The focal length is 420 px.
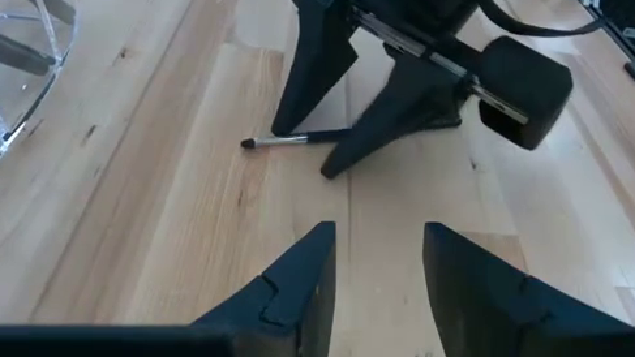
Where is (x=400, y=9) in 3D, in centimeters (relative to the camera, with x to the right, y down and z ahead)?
(4.1, -8.2, 20.2)

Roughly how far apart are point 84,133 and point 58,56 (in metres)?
0.071

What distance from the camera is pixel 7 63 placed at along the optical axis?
0.235 metres

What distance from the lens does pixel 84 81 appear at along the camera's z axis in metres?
0.258

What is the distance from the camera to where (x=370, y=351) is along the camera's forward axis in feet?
0.557

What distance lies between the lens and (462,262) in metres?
0.080

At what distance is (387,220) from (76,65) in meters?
0.213

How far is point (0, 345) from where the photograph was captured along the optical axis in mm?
37

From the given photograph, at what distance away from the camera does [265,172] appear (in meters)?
0.227

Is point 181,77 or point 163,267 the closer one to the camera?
point 163,267

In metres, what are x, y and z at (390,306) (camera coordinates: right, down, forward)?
(0.032, 0.056, 0.184)

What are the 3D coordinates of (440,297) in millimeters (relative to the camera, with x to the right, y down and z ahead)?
(27, 26, 91)

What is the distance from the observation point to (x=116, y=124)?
9.34 inches

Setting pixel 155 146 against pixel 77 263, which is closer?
pixel 77 263

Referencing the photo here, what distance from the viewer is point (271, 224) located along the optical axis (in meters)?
0.205

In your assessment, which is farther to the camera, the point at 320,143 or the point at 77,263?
the point at 320,143

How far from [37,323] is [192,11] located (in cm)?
24.6

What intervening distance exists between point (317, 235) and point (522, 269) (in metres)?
0.152

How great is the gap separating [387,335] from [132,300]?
0.342 feet

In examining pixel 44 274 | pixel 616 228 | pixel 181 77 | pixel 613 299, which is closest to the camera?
pixel 44 274

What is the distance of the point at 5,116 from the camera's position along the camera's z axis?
9.13 inches

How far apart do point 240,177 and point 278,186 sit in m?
0.020

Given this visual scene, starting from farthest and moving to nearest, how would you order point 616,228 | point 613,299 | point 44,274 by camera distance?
1. point 616,228
2. point 613,299
3. point 44,274
